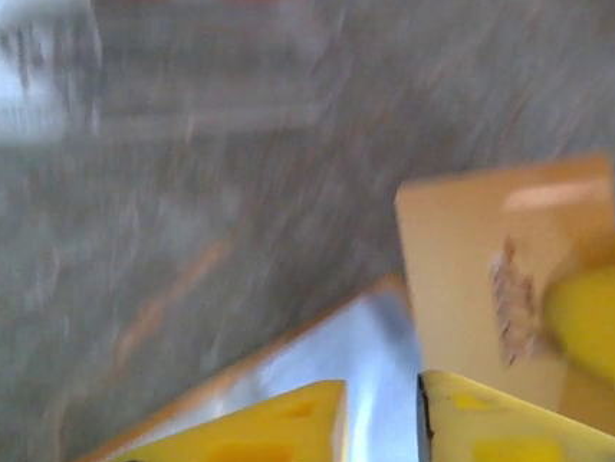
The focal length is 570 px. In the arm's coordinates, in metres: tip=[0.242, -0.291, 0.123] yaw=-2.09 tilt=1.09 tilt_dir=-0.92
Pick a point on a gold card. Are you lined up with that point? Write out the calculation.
Gold card: at (499, 258)
Spot straight below the gripper: (174, 450)
Offset right in the image ≈ 0.044 m
Offset up in the image ≈ 0.040 m
Image right, in the arm's axes = (cos(yaw), sin(yaw)) = (cos(-2.09), sin(-2.09)) = (-0.496, -0.868)
Image up, in the arm's axes = (-sin(yaw), cos(yaw)) = (0.868, -0.496)
Move = offset right · image right + offset up · image up = 0.044 · (-0.496, -0.868) + 0.040 · (0.868, -0.496) = (0.013, -0.058) m
Target = tip + move = (0.242, -0.291) + (0.013, -0.058) = (0.255, -0.349) m
Distance to move = √(0.013² + (-0.058)²) = 0.059 m
Lined up (within 0.02 m)? 0.059 ≥ 0.02, so no
